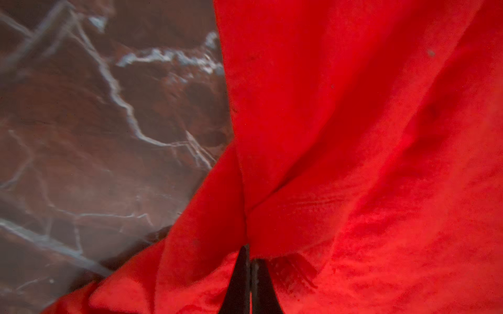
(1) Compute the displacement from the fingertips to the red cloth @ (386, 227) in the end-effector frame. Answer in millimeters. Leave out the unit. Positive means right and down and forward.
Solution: [+77, -10, +9]
